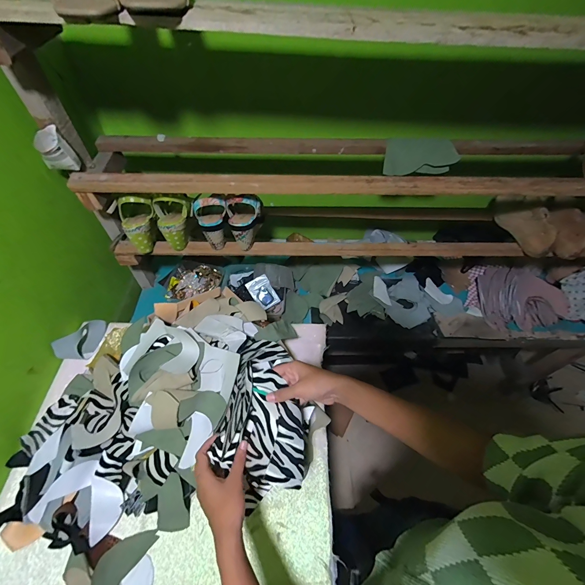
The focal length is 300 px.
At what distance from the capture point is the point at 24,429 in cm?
59.2

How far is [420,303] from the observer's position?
97.8 cm

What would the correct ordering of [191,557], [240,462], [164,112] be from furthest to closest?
[164,112]
[191,557]
[240,462]

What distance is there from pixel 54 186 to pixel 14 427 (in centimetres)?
50.8

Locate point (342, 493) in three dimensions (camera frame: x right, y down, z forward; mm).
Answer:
(208, 829, 1229)

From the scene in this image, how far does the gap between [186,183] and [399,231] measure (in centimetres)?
85.4

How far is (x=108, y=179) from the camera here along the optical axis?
0.630 metres

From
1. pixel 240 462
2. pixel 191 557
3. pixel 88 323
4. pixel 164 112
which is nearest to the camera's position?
pixel 240 462

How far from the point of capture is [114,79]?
0.780m

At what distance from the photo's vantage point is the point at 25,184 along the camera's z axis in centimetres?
59.7

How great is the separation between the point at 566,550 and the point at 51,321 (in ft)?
2.886

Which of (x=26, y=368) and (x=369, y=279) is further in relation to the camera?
(x=369, y=279)

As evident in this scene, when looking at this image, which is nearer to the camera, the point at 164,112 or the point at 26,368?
the point at 26,368

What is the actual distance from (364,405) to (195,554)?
0.403 m

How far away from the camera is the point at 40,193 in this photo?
63.4 cm

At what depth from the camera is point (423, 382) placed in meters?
1.533

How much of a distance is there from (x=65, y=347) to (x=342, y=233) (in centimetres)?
93.6

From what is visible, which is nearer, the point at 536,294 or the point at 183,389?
the point at 183,389

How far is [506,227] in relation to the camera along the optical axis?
2.777 ft

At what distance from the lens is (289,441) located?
439mm

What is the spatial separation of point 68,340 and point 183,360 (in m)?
0.341

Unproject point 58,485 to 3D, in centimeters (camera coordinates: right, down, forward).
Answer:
(-42.0, 34.7, 53.4)

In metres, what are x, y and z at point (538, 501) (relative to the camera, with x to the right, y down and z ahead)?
(0.247, 0.209, 0.298)
